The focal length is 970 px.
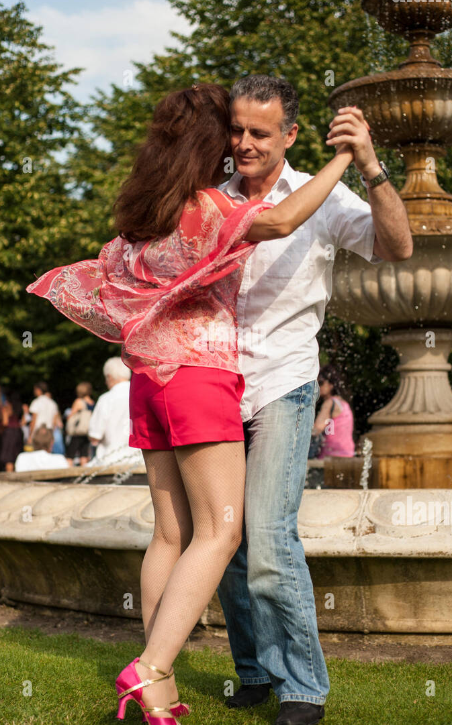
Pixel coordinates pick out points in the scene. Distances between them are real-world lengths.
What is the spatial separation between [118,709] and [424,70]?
5.05m

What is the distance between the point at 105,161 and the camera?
27.6 metres

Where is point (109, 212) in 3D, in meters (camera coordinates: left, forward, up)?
(2.61, 21.57, 3.34)

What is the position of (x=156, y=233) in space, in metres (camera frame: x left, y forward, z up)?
(0.21, 2.98, 0.40)

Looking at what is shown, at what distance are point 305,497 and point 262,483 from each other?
171 cm

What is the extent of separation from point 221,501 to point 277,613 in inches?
16.4

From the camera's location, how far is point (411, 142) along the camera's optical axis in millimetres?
7190

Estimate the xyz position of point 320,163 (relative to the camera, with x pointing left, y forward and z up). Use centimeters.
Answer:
(-184, 1875, 387)

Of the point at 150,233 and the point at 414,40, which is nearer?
the point at 150,233

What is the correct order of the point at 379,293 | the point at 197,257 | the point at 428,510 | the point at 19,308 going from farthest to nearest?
the point at 19,308, the point at 379,293, the point at 428,510, the point at 197,257

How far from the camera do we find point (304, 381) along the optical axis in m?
3.16

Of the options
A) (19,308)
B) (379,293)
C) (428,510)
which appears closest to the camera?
(428,510)

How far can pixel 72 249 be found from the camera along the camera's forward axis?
84.4 feet

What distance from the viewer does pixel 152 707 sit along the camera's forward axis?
2896 millimetres

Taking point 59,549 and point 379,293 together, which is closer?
point 59,549

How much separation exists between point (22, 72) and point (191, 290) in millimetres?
22507

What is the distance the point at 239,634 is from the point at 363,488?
10.1 ft

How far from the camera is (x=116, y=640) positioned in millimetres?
4736

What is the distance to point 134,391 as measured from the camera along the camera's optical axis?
3106 mm

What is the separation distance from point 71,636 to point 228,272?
255cm

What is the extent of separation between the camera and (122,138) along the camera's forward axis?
24.1 m

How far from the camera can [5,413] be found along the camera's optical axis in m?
16.9

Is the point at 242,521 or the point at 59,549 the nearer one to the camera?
the point at 242,521
